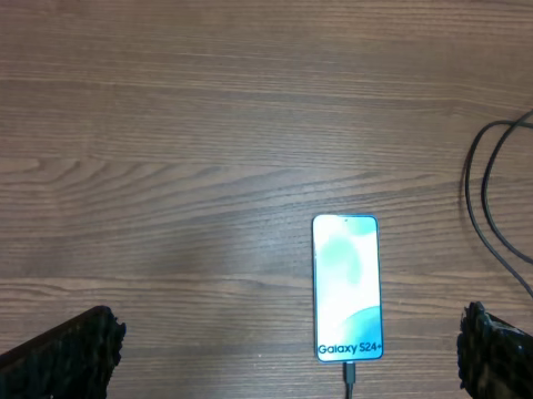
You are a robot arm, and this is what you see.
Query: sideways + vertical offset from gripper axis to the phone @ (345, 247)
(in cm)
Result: 5.8 centimeters right, then 15.4 centimeters down
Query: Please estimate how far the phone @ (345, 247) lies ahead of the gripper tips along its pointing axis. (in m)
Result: Around 0.270 meters
